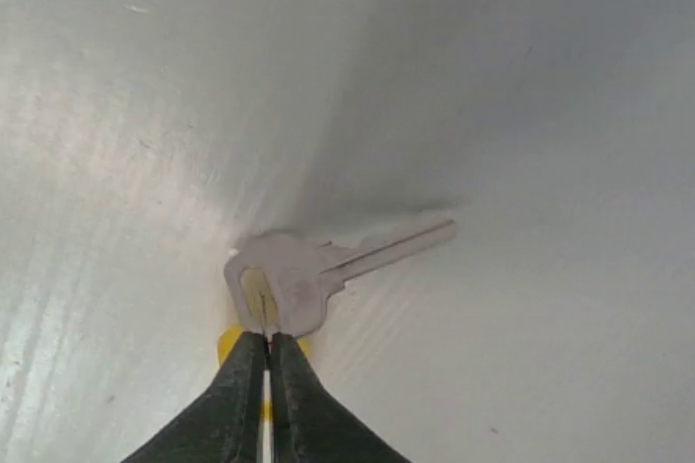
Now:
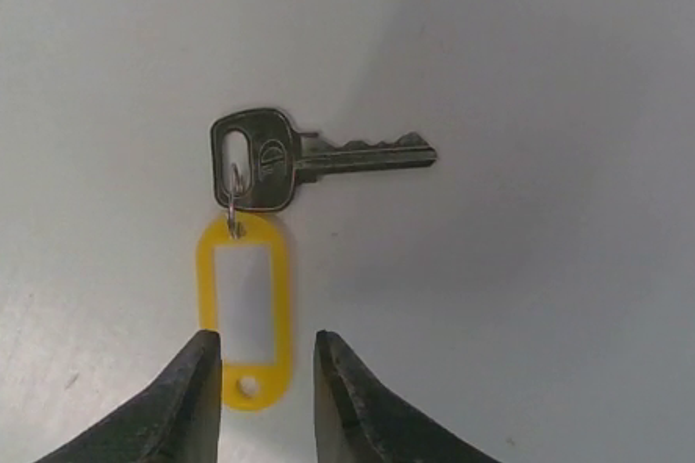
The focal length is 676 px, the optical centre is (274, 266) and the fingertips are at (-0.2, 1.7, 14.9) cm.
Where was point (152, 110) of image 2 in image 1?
[158, 191]
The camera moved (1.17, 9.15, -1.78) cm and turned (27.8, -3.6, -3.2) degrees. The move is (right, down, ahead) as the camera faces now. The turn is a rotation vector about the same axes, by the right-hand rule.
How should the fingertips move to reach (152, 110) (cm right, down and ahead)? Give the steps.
In image 1: (158, 191)
Lens distortion: small
Corrected for the turn = (158, 191) rotated by (-27.8, 3.6, 3.2) degrees = (191, 525)
Parallax in y = 525 − 110 = 415 px
Pixels from centre = 525 − 266 = 259 px
Depth = (focal length × move down − pixels from centre × move ahead) ÷ parallax = (676 × 9.15 − 259 × (-1.78)) ÷ 415 = (6185.4 − (-461.02)) ÷ 415 = 6646.42 ÷ 415 = 16.0 cm
Right of the camera = (x − centre x) × depth ÷ focal length = (152 − 274) × 16.0 ÷ 676 = -2.9 cm
Down from the camera = (y − centre y) × depth ÷ focal length = (110 − 266) × 16.0 ÷ 676 = -3.7 cm
From the fingertips = (right, down, depth) − fingertips = (-2.9, -3.7, 16.0) − (-0.2, 1.7, 14.9) = (-2.7, -5.4, 1.1) cm
Is that point where the fingertips would close? no
